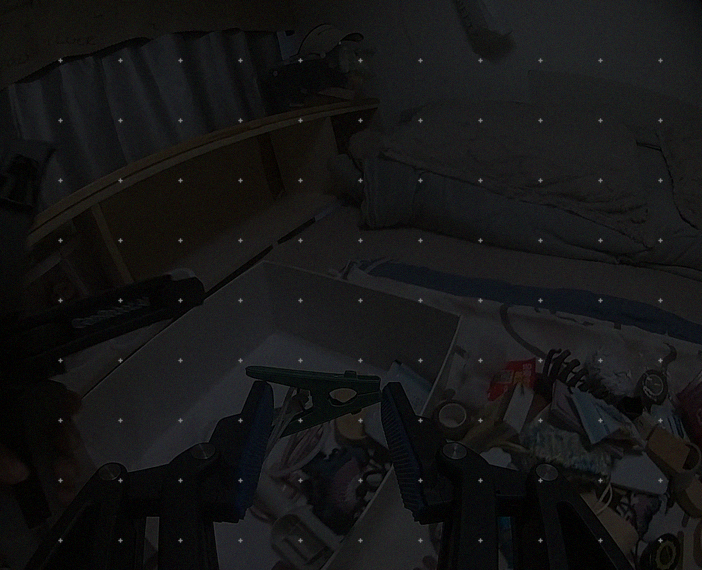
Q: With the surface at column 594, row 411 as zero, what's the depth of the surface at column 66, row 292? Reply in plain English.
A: That's about 24 centimetres.
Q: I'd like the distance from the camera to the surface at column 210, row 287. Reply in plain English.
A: Estimated at 61 centimetres.
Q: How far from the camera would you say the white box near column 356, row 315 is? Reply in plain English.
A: The depth is 37 centimetres.
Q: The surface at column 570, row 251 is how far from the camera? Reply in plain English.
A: Somewhere near 57 centimetres.
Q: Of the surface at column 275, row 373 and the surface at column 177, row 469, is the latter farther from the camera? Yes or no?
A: no
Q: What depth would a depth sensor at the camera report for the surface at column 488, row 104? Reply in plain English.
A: Looks like 81 centimetres.
